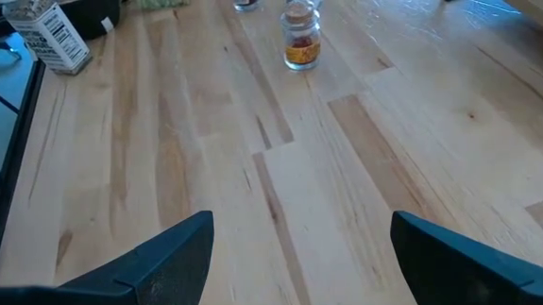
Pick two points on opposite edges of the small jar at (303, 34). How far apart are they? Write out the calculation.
Actual size ≈ 3.7 cm
Edges: (285, 36), (319, 33)
Apparent size = √((319 − 285)² + (36 − 33)²) = 34 px
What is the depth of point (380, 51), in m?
0.341
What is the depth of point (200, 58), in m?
0.381
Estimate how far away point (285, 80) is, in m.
0.334
